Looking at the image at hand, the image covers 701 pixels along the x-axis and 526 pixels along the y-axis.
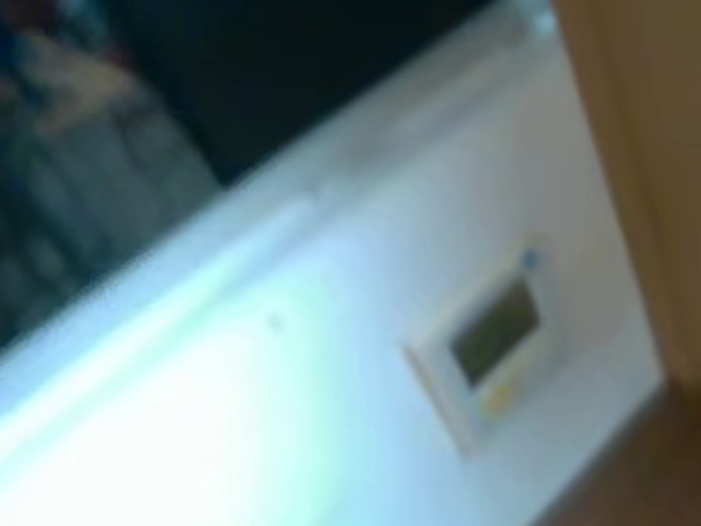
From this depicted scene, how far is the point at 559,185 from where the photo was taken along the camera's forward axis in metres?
0.580

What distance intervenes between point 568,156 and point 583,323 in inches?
5.67

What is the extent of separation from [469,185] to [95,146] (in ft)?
0.746

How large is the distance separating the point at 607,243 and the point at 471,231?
0.149 m

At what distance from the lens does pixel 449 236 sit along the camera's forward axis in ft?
1.762

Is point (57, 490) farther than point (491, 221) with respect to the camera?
No

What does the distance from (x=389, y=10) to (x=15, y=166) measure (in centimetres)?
25.1

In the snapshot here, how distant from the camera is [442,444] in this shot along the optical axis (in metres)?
0.585

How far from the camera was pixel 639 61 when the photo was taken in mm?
536

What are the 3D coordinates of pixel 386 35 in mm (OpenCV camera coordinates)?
(27, -155, 552)

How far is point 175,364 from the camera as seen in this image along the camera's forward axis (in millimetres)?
461

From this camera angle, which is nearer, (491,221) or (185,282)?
(185,282)

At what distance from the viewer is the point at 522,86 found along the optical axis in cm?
54.1

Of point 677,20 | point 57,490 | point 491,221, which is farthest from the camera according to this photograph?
point 491,221

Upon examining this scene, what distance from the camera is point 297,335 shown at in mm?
496

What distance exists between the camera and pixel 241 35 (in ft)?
1.651

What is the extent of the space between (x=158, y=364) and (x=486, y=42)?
30.8 centimetres

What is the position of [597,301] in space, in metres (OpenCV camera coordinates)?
(0.207, 0.032, 0.637)

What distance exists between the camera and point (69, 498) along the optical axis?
0.449 meters

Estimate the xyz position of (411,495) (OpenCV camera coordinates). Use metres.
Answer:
(0.046, 0.174, 0.582)

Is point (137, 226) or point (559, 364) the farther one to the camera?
point (559, 364)

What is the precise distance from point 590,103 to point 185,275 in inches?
12.41

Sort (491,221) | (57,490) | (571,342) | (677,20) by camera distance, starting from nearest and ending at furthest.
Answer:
(57,490) → (677,20) → (491,221) → (571,342)
